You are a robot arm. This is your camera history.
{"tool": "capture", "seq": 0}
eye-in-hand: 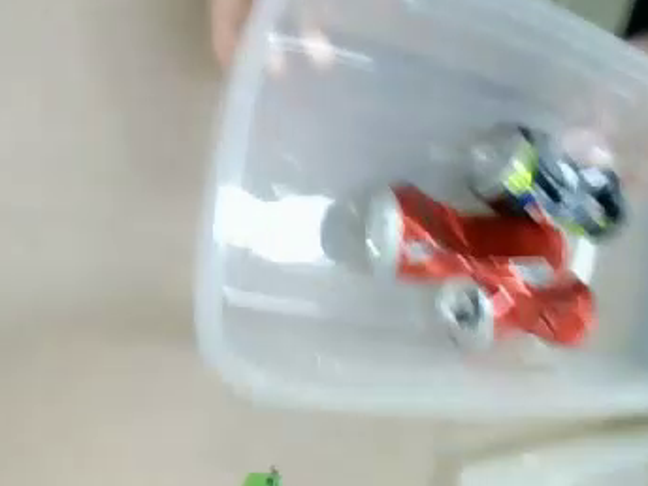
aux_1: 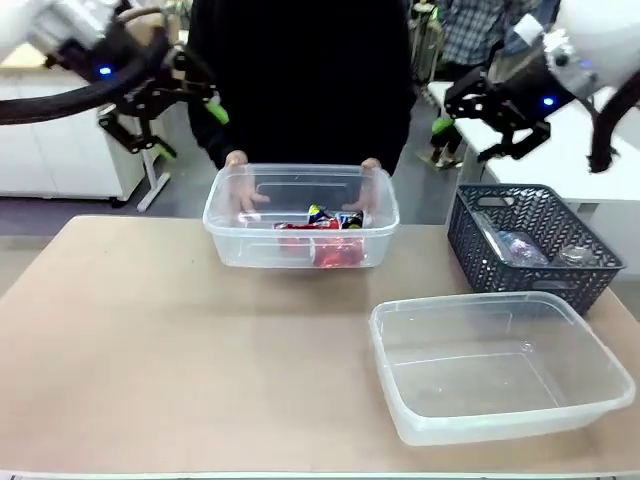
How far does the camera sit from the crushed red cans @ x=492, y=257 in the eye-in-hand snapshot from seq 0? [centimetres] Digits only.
39.0

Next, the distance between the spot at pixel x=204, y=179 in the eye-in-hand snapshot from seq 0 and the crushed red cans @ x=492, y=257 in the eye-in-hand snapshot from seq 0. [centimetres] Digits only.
19.7

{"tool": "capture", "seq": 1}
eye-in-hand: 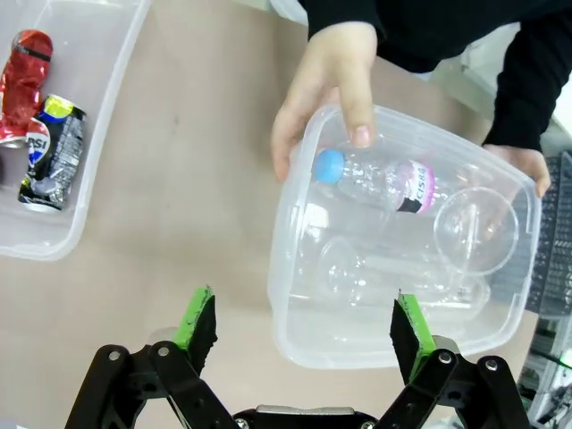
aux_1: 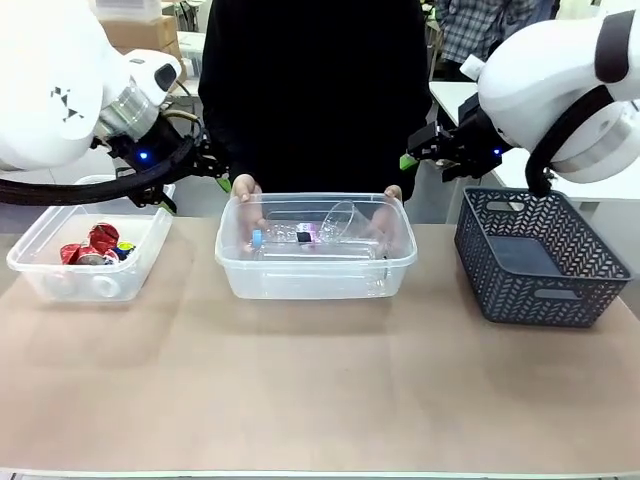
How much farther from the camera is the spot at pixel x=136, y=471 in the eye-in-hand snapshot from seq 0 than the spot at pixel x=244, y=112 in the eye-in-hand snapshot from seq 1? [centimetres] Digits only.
7.6

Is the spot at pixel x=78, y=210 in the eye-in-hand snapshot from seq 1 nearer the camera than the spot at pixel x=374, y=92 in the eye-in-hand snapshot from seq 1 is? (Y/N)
Y

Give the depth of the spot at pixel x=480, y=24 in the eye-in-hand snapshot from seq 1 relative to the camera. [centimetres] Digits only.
34.7

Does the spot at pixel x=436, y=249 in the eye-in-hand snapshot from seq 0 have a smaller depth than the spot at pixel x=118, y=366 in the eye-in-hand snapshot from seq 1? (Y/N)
N

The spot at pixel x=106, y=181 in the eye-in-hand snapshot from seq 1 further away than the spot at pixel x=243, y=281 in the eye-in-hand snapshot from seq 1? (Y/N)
N

